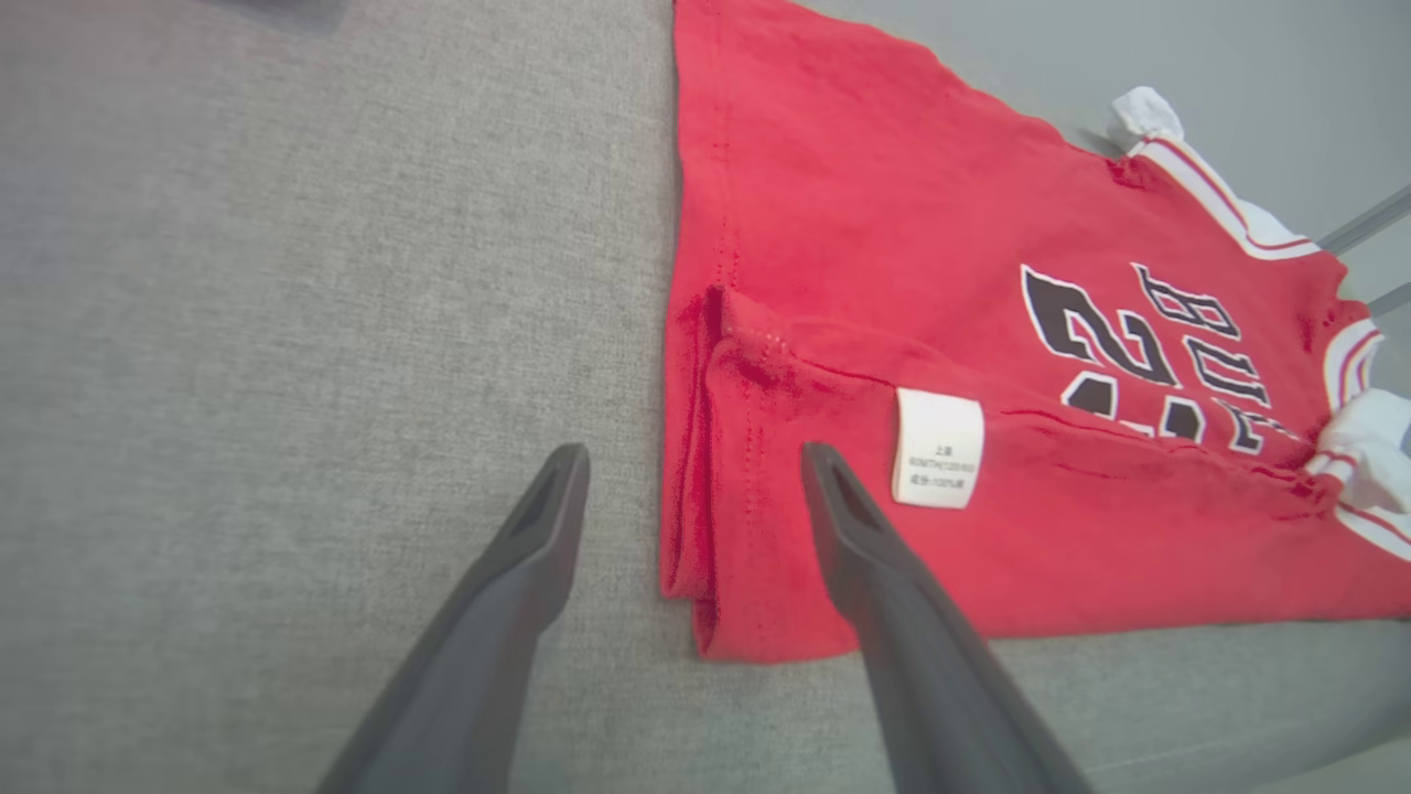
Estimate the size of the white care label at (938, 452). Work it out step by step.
Actual span ≈ 3.1 cm
Edge pixels: (935, 508), (942, 394)
Span in the image = sqrt((942 - 935)^2 + (508 - 394)^2) = 114 px
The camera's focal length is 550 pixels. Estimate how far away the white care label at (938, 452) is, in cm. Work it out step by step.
Distance from the camera = focal length * actual span / span in the image = 550 * 3.1 / 114 = 15.0 cm
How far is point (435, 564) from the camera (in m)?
0.101
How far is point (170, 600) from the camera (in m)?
0.085
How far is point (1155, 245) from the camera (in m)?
0.250
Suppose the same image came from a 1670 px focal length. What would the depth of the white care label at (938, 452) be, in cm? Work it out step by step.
Distance from the camera = focal length * actual span / span in the image = 1670 * 3.1 / 114 = 45.4 cm
